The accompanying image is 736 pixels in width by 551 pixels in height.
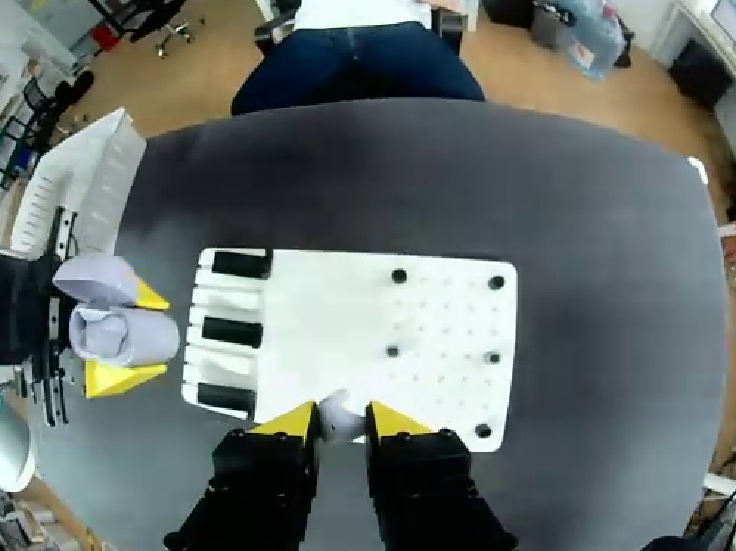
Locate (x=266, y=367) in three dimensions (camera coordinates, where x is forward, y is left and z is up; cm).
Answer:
(25.4, 8.8, -8.0)

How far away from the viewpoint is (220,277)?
278 mm

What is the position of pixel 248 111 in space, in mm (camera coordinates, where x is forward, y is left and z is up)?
(674, 296, 423)

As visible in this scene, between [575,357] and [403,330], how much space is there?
0.16 m

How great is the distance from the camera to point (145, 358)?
3.64 inches

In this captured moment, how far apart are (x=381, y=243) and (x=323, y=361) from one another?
0.11 metres

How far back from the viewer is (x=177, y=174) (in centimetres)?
33.1

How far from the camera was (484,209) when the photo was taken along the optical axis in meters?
0.27

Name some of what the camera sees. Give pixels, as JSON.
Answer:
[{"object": "small white earbud", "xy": [339, 419]}]

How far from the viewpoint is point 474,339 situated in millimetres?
238

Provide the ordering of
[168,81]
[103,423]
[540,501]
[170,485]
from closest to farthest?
[540,501] < [170,485] < [103,423] < [168,81]

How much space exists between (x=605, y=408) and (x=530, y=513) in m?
0.12

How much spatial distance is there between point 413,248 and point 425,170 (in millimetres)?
81

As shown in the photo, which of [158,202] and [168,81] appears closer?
[158,202]

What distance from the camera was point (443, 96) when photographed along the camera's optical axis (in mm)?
609

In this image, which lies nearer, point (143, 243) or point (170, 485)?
point (170, 485)

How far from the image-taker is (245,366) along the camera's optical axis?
0.839 ft

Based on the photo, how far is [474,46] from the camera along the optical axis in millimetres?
1295
